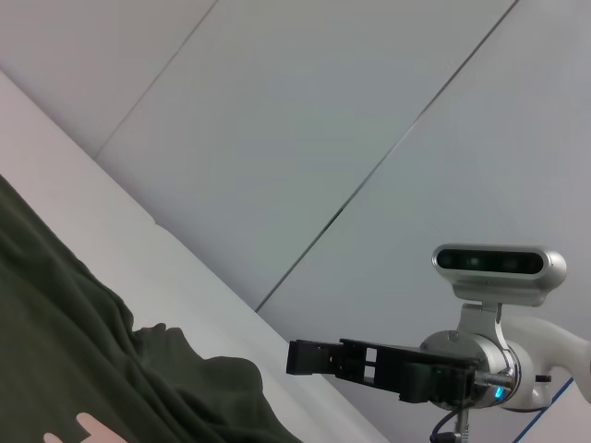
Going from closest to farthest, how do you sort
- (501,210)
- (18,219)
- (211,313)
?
(18,219) → (211,313) → (501,210)

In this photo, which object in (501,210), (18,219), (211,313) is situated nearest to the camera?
(18,219)

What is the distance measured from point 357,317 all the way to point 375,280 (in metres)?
0.061

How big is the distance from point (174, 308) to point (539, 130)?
55.5 centimetres

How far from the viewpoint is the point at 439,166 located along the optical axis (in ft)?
2.695

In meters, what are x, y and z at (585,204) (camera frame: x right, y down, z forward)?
(0.402, -0.029, 0.771)

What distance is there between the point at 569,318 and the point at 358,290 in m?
0.284

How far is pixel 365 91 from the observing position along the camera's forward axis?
855mm

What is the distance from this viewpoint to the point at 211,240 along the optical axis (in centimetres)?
89.8

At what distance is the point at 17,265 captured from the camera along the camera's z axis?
420mm

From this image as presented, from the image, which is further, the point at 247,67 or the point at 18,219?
the point at 247,67

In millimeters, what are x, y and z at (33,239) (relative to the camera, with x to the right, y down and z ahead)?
(-203, 11, 450)

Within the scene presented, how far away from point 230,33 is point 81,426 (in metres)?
0.724

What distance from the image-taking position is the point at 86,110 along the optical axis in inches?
38.09

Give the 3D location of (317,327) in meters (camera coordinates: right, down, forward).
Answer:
(0.042, 0.153, 0.847)

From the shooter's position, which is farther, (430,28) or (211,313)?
(430,28)

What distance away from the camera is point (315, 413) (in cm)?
63.0

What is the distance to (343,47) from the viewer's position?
86.5 cm

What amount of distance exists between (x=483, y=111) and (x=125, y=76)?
1.894 ft

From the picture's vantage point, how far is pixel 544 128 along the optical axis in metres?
0.791

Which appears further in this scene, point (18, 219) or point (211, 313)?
point (211, 313)

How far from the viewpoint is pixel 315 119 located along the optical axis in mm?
870

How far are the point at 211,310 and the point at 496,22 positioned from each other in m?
0.570
